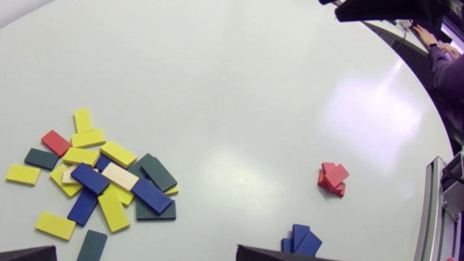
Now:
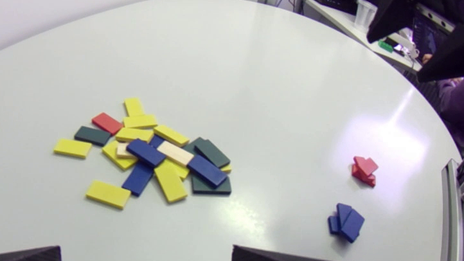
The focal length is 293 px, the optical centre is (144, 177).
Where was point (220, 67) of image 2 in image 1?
[181, 57]
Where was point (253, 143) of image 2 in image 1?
[208, 154]
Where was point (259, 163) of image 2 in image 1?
[212, 179]
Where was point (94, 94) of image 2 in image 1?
[50, 102]
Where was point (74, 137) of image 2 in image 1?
[24, 161]
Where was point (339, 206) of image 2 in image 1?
[295, 227]
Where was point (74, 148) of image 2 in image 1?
[23, 175]
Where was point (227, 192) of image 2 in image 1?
[172, 218]
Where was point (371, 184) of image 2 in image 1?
[339, 195]
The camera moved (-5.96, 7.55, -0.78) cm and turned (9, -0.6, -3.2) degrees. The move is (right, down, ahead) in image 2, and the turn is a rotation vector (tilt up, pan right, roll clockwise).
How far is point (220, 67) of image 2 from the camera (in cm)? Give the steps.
In image 1: (181, 57)
Lens distortion: too large to triangulate
Depth by eye: about 48.5 cm
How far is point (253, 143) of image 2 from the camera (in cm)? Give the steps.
In image 1: (208, 154)
Lens distortion: too large to triangulate
Depth by eye: about 35.8 cm
